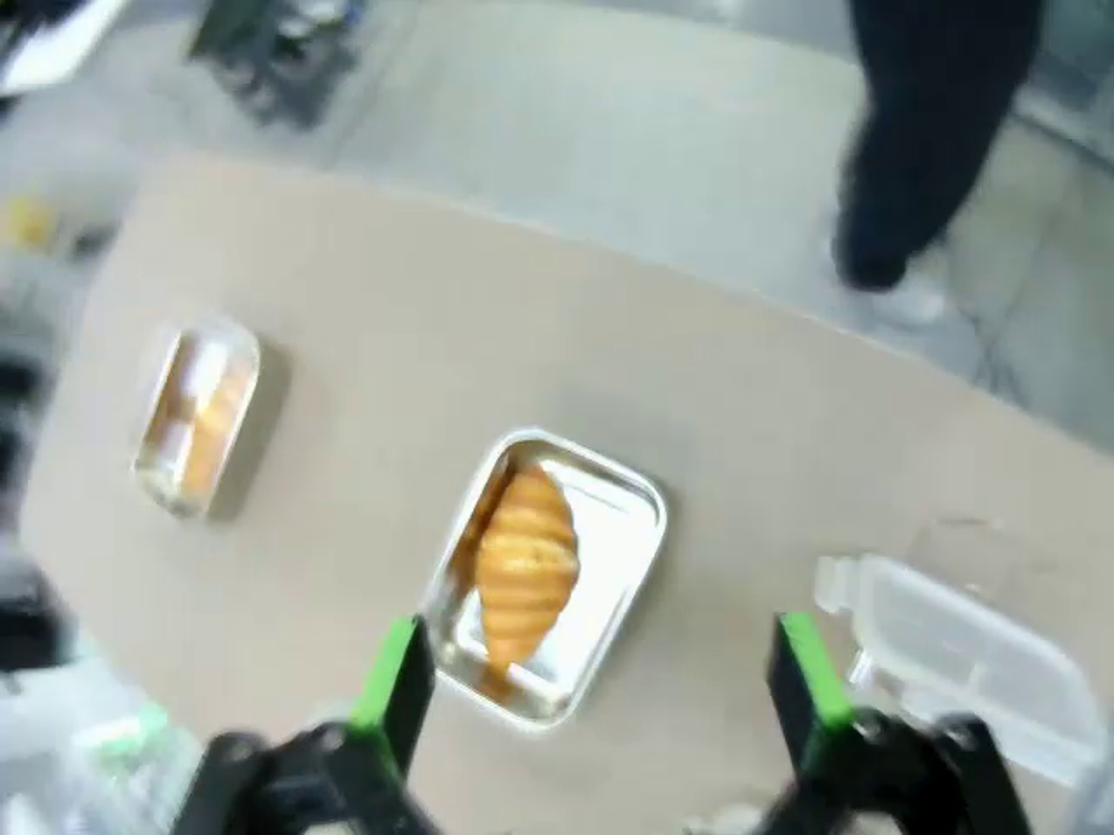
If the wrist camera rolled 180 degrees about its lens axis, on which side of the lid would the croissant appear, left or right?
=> right
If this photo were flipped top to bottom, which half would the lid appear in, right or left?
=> right
